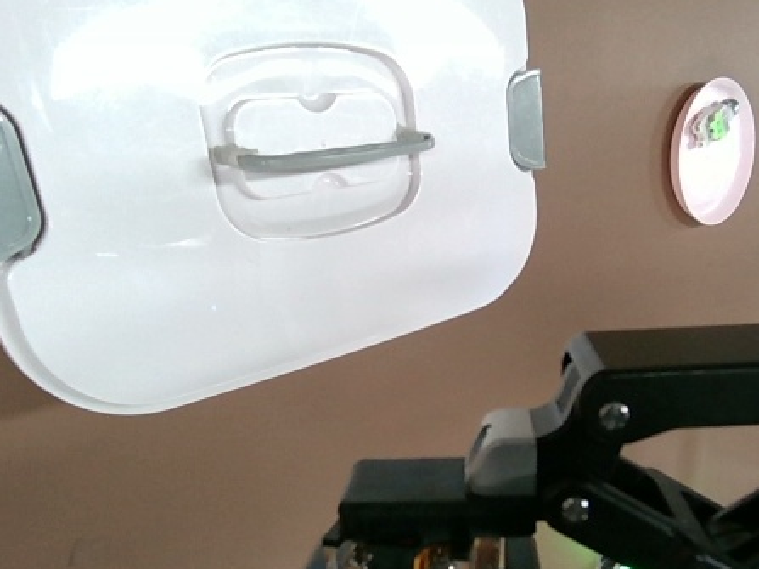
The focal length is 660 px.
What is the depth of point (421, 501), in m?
0.122
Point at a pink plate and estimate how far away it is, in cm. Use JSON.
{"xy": [712, 172], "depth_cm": 85.0}
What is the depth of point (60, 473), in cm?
43.5
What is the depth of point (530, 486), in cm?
11.8
